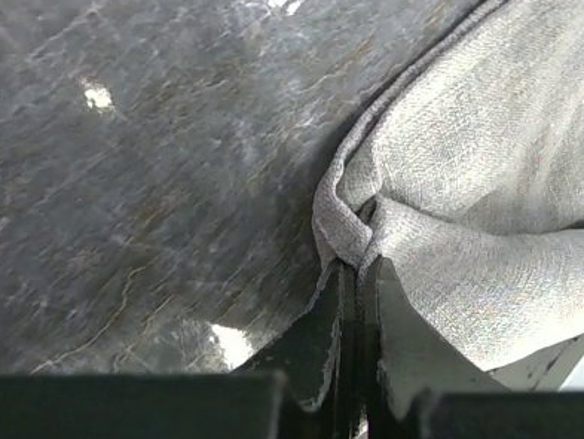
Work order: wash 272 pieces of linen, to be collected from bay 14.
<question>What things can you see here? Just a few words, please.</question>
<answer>Grey cloth, dark gripper fingers, dark veined surface</answer>
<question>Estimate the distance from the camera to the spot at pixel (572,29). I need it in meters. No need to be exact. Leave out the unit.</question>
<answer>0.18</answer>
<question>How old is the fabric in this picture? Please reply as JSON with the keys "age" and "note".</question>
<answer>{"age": null, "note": "The photo can't show how old the fabric is."}</answer>
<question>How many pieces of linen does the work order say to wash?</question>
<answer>The work order says to wash 272 pieces of linen.</answer>
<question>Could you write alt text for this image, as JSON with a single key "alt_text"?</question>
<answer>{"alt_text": "Close-up of dark gripper fingers pinching a bunched grey cloth above a dark, veined, shiny surface."}</answer>
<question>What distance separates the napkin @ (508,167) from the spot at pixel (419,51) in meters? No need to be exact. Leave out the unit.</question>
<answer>0.07</answer>
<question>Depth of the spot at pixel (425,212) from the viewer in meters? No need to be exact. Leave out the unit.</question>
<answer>0.17</answer>
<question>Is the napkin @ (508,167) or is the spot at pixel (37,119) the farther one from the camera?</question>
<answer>napkin @ (508,167)</answer>
